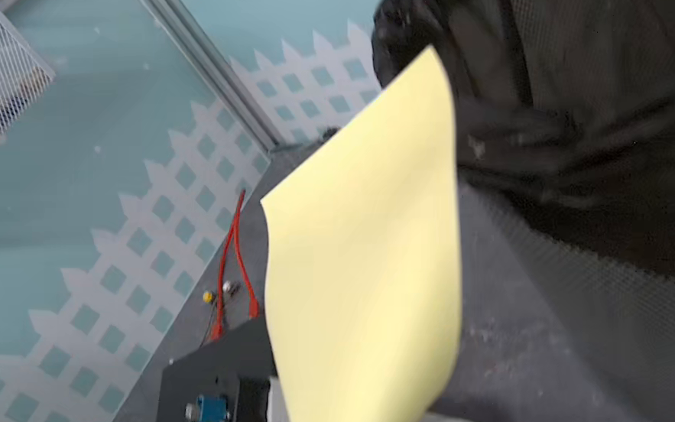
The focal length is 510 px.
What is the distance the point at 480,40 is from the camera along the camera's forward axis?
323mm

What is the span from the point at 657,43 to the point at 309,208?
0.352m

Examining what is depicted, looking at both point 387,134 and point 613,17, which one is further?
point 613,17

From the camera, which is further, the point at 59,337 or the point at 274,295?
the point at 59,337

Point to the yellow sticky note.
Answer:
(365, 271)

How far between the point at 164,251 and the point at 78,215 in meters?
0.140

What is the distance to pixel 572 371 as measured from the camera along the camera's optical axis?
411 mm

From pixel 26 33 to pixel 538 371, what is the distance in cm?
65.9

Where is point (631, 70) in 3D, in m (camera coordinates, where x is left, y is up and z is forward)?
(-0.208, 0.094, 0.381)

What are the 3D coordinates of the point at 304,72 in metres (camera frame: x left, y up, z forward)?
(0.051, 0.188, 0.738)

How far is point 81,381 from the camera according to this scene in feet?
2.190

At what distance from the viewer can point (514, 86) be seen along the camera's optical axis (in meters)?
0.347

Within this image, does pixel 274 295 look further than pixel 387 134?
Yes

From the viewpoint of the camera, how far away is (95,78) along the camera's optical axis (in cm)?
67.3

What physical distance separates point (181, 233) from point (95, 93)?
8.94 inches

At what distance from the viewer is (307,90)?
2.515 ft

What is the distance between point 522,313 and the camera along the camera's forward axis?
1.516 feet

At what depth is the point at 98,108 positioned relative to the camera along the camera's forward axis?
678mm
